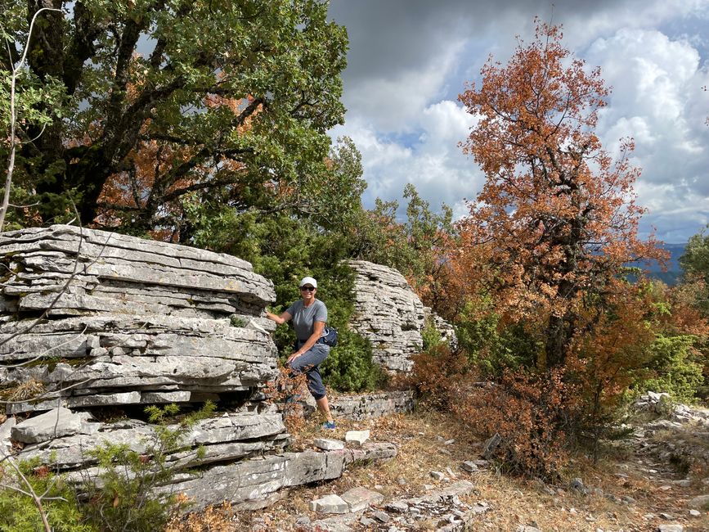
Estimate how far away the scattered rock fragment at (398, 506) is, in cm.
593.4
